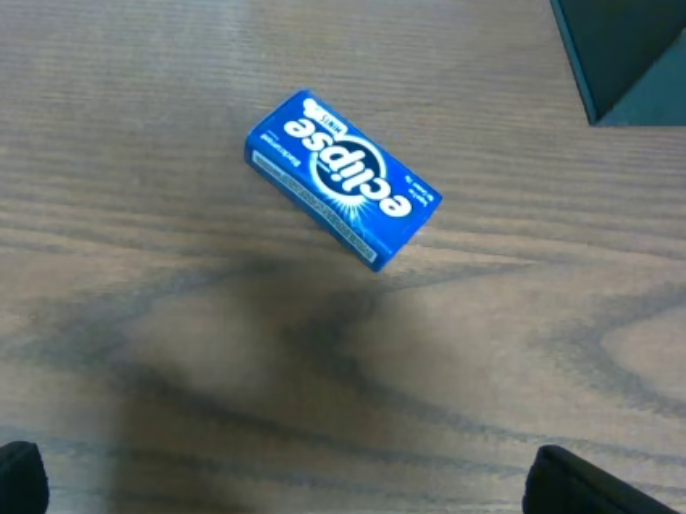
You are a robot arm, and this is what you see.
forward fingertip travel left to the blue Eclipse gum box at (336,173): 14 centimeters
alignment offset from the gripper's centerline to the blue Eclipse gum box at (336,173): right by 2 centimeters, then up by 2 centimeters
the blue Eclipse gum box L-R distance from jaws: right by 2 centimeters
